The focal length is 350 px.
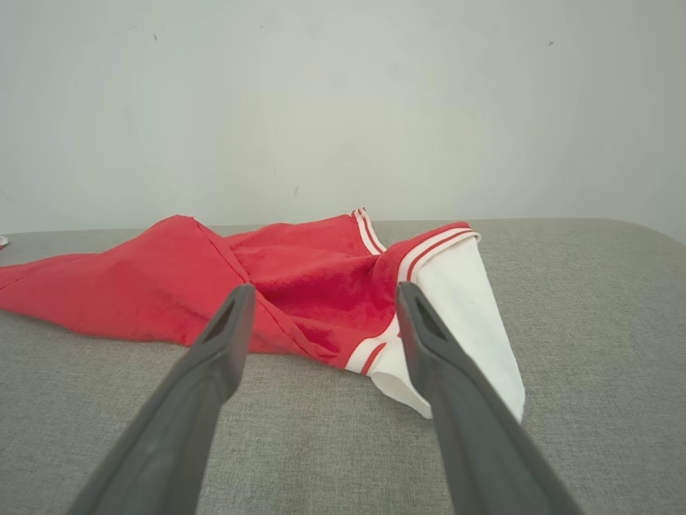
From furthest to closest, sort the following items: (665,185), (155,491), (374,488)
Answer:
(665,185) → (374,488) → (155,491)

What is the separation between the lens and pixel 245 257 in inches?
12.31

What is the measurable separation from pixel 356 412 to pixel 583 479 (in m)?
0.120

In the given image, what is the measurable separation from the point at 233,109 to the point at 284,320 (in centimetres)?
46.3

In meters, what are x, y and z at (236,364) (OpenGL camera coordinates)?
(-0.028, -0.028, -0.088)

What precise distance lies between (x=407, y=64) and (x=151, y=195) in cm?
48.8

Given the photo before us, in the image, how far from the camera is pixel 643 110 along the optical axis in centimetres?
52.3

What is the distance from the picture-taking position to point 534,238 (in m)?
0.391

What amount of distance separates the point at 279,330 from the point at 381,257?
0.089m

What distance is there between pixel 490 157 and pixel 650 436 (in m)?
0.473

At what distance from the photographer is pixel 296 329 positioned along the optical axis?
0.221m

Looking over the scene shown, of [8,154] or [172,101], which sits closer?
[172,101]

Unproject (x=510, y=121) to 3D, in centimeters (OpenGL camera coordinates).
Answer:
(25.3, 20.6, -54.7)

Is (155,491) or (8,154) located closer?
(155,491)

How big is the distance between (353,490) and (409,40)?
55.6 centimetres

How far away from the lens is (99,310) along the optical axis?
25.6 centimetres

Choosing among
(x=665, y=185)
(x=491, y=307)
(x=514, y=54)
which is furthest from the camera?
(x=665, y=185)

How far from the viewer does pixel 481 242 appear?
0.379m

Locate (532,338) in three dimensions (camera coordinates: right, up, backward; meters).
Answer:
(0.134, -0.057, -0.244)

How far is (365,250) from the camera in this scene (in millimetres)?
350

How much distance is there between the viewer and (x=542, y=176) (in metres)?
0.576

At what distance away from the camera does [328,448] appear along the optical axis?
0.184 m
